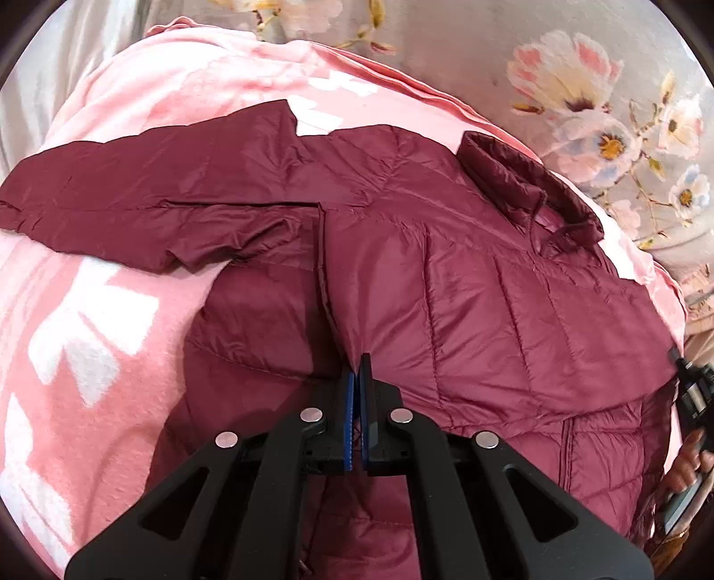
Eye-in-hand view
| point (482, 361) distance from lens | 5.6 in. |
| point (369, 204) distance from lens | 8.0 in. |
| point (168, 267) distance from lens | 5.8 in. |
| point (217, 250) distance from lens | 5.6 in. |
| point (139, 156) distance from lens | 6.7 in. |
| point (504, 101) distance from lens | 12.9 in. |
